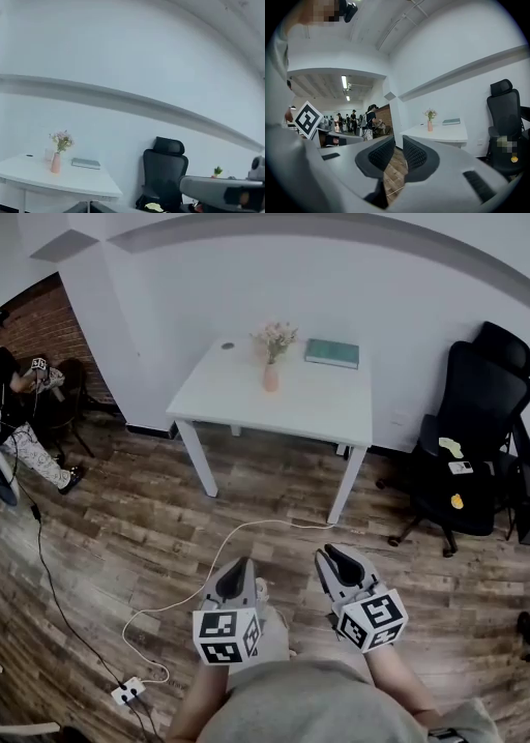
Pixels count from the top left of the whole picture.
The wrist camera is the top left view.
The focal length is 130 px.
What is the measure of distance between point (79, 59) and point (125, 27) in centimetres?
64.8

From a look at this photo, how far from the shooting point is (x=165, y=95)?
1379mm

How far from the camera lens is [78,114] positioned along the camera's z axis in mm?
1167

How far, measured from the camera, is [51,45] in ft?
3.464

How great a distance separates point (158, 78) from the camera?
138.7 centimetres

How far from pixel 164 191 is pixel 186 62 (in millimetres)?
1434

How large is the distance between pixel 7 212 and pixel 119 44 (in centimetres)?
220.1

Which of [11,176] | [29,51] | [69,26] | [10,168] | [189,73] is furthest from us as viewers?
[189,73]

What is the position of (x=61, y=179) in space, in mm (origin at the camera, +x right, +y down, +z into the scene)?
(-379, 406, 561)

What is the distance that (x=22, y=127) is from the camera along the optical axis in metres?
0.924

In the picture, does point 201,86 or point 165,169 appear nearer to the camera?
point 165,169

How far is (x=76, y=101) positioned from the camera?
1184 mm

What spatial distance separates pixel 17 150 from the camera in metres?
0.851

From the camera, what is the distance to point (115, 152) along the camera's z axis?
4.030 feet

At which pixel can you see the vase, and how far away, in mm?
(57, 164), 647 mm

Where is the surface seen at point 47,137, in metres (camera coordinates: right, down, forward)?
(-0.787, 0.275, 1.005)

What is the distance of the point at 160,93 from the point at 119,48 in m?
0.601

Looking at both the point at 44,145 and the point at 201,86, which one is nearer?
the point at 44,145
